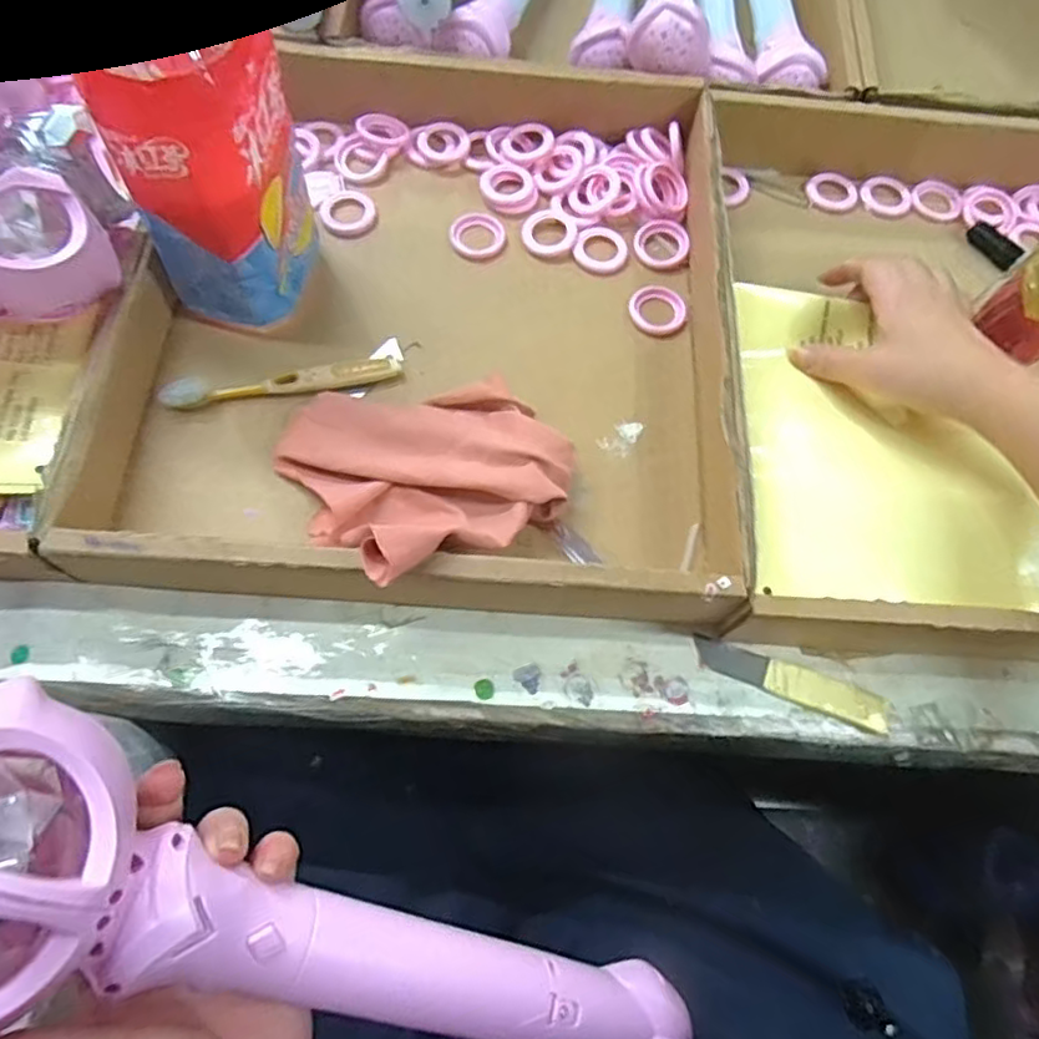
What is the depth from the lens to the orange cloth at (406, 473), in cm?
40.7
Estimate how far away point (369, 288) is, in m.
0.420
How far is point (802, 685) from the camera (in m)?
0.404
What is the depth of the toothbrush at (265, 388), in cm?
44.6
